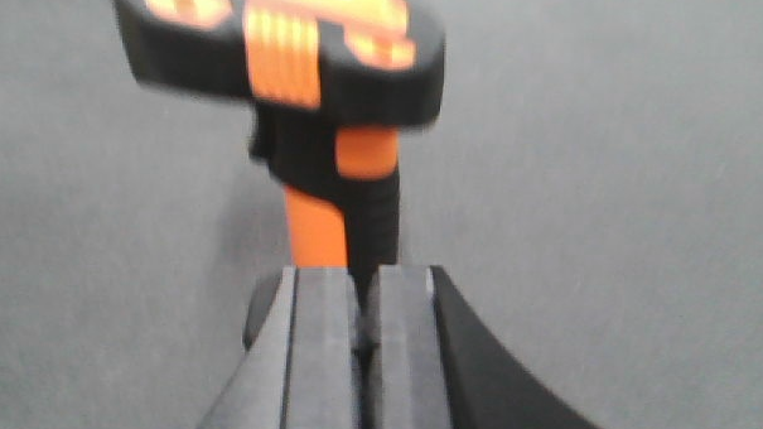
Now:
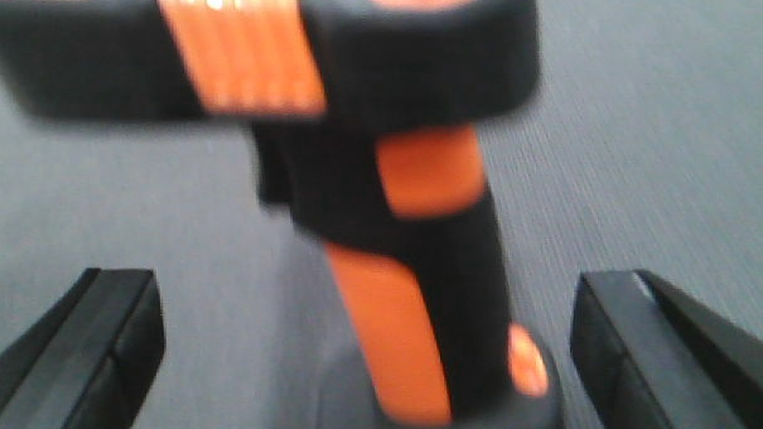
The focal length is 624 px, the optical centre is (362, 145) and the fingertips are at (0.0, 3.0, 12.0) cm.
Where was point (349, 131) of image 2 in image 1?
[328, 120]
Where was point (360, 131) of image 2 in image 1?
[333, 122]
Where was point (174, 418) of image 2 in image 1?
[128, 310]
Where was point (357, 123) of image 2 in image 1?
[335, 117]
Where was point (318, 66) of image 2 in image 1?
[321, 85]
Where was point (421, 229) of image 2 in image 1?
[353, 185]
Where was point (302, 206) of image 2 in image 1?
[281, 160]
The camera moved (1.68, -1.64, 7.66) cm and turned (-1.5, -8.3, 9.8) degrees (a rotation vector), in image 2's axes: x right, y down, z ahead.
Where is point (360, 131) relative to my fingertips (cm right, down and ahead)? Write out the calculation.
In image 1: (333, 122)
Lens distortion: small
Corrected for the turn = (333, 122) rotated by (1.5, 8.3, -9.8) degrees = (418, 103)
Parallax in x = 418 - 360 = 58 px
Pixels from centre = 418 - 362 = 56 px
Depth = (focal length * move right - pixels from centre * move ahead) / parallax = (624 * 1.68 - 56 * 7.66) / 58 = (1048.32 - 428.96) / 58 = 619.36 / 58 = 10.7 cm
Right of the camera = (x - centre x) * depth / focal length = (360 - 362) * 10.7 / 624 = 0.0 cm
Down from the camera = (y - centre y) * depth / focal length = (131 - 145) * 10.7 / 624 = -0.2 cm
From the fingertips = (right, down, depth) - fingertips = (0.0, -0.2, 10.7) - (0.0, 3.0, 12.0) = (0.0, -3.2, -1.3) cm
Between the fingers? no
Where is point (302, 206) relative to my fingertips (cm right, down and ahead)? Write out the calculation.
In image 1: (281, 160)
Lens distortion: small
Corrected for the turn = (281, 160) rotated by (1.5, 8.3, -9.8) degrees = (374, 149)
Parallax in x = 374 - 302 = 72 px
Pixels from centre = 374 - 362 = 12 px
Depth = (focal length * move right - pixels from centre * move ahead) / parallax = (624 * 1.68 - 12 * 7.66) / 72 = (1048.32 - 91.92) / 72 = 956.4 / 72 = 13.3 cm
Right of the camera = (x - centre x) * depth / focal length = (302 - 362) * 13.3 / 624 = -1.3 cm
Down from the camera = (y - centre y) * depth / focal length = (206 - 145) * 13.3 / 624 = 1.3 cm
From the fingertips = (right, down, depth) - fingertips = (-1.3, 1.3, 13.3) - (0.0, 3.0, 12.0) = (-1.3, -1.7, 1.3) cm
Between the fingers? no
